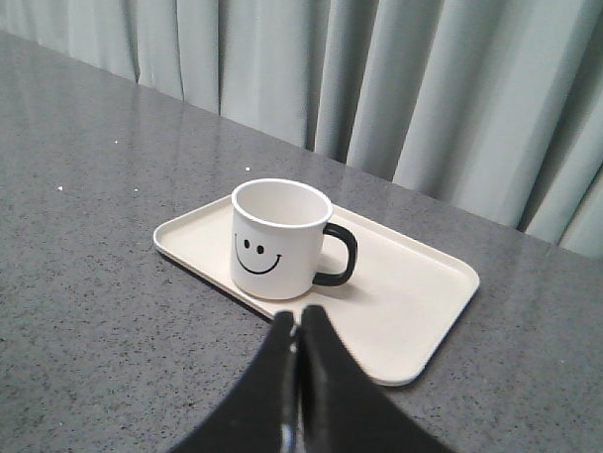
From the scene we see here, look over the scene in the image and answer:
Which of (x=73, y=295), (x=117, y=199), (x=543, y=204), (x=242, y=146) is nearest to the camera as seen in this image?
(x=73, y=295)

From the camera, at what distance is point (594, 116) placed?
564mm

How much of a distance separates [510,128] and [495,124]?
0.021 metres

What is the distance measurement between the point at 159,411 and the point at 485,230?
1.551ft

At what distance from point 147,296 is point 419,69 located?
0.481 meters

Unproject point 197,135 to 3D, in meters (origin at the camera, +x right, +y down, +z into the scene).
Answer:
(-0.170, -0.149, 0.793)

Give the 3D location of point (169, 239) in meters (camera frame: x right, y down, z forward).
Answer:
(-0.141, 0.014, 0.523)

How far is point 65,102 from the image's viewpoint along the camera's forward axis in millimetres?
836

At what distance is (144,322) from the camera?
0.418m

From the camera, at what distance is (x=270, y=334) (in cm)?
9.9

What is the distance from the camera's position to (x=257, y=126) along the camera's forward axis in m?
0.850

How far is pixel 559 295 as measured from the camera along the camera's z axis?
542mm

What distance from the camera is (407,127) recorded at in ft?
2.375

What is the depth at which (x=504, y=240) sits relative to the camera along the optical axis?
2.072 feet

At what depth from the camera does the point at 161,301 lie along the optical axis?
44.2 cm

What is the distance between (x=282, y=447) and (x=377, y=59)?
68.8 cm

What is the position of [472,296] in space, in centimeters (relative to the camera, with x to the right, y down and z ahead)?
(17.9, 7.3, 51.7)

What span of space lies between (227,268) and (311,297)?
92 millimetres

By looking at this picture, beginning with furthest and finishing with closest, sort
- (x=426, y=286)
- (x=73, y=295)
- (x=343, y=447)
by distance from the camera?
1. (x=426, y=286)
2. (x=73, y=295)
3. (x=343, y=447)

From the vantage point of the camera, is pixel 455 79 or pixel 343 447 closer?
pixel 343 447

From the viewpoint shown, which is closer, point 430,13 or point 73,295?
point 73,295

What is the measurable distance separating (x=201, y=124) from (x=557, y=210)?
1.844 feet

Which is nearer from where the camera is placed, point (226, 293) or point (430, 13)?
point (226, 293)
